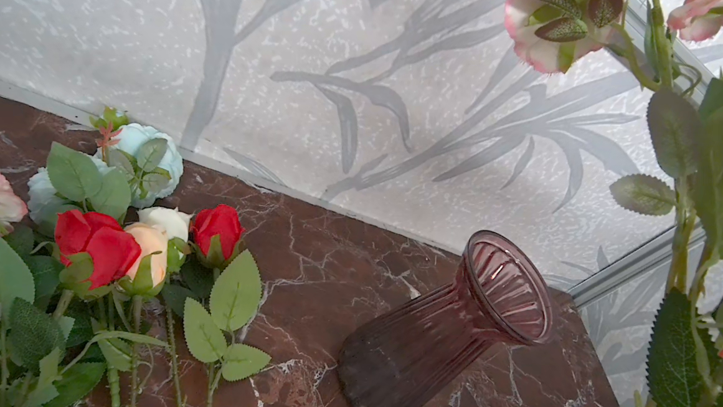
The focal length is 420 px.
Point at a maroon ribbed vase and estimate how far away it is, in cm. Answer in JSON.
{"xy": [408, 351], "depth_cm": 38.5}
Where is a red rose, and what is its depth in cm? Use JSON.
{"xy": [88, 232], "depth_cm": 30.2}
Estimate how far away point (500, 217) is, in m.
0.708
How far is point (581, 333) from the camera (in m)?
0.801
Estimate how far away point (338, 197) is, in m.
0.628
